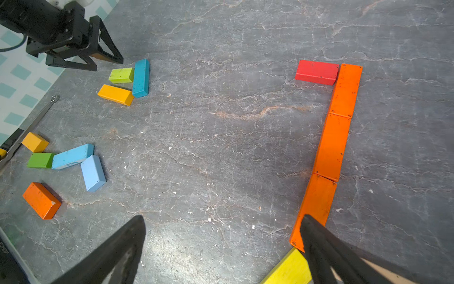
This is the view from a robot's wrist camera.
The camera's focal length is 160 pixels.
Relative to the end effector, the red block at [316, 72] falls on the right.
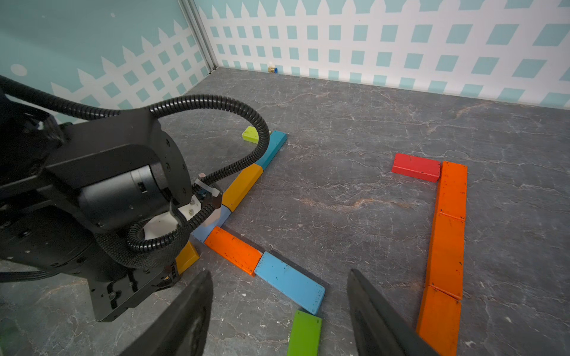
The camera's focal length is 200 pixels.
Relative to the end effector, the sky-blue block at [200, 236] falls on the left.
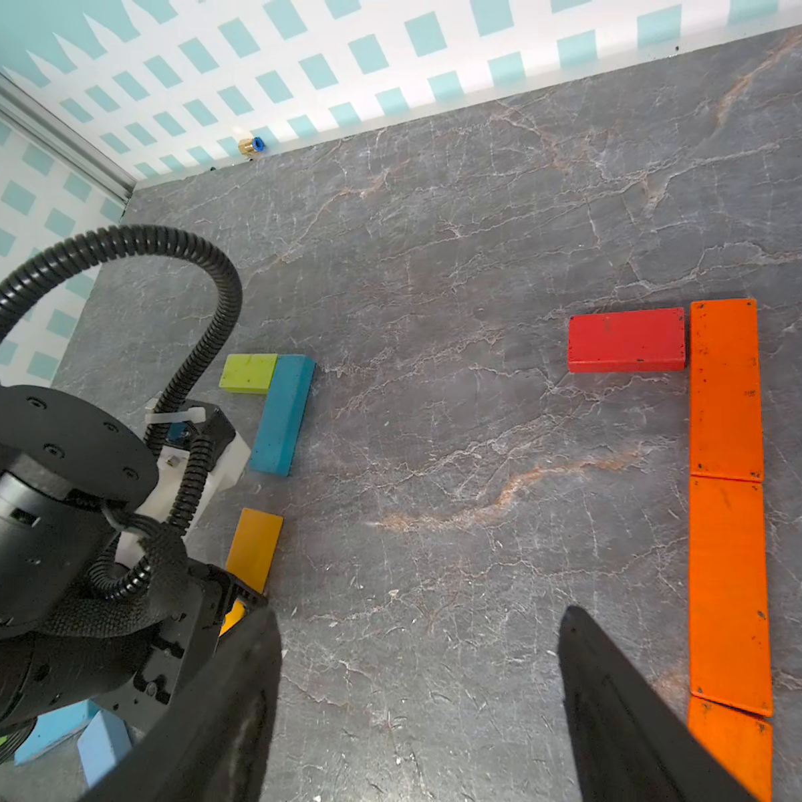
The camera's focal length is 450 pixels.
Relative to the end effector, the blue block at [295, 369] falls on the left.
